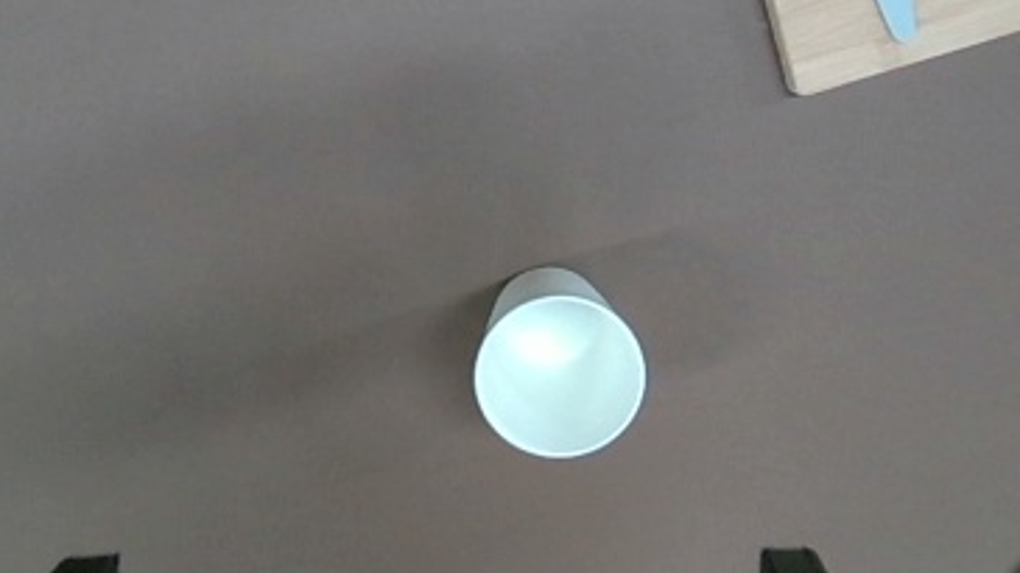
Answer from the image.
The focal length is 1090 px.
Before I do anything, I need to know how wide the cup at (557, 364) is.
8.3 centimetres
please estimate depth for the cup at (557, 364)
54.6 centimetres
